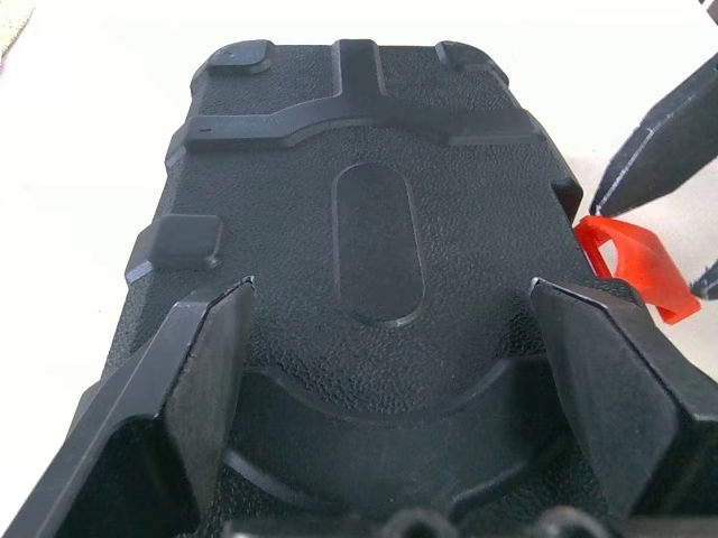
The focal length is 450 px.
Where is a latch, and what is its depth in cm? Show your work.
Location: (633, 263)
Edges: (580, 221), (700, 306)
Span in pixels = sqrt((700 - 580)^2 + (306 - 221)^2) = 147 px
Physical span: about 3.8 cm
Distance = focal length * physical span / span in pixels = 450 * 3.8 / 147 = 11.6 cm
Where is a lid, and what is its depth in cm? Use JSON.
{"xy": [377, 224], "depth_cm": 11.8}
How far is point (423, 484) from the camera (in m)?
0.081
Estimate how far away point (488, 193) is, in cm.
12.8
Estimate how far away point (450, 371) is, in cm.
9.5
